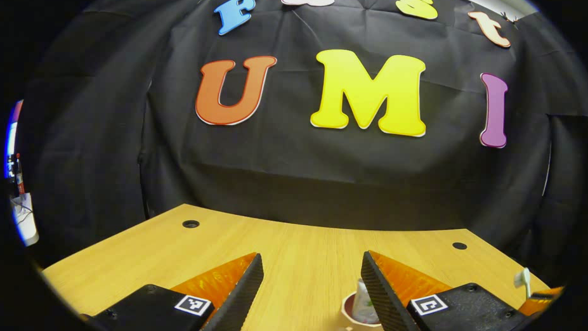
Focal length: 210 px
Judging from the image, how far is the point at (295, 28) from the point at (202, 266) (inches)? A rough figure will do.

approx. 34 inches

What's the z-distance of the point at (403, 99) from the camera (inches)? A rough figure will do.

approx. 21 inches

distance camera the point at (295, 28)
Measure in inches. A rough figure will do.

approx. 23 inches

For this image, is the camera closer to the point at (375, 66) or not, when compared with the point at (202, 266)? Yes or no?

no

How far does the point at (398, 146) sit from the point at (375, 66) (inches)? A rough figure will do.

approx. 12 inches

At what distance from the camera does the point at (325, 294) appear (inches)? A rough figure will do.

approx. 13 inches

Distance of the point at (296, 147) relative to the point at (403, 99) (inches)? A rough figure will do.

approx. 15 inches

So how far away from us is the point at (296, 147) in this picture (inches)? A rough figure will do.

approx. 24 inches

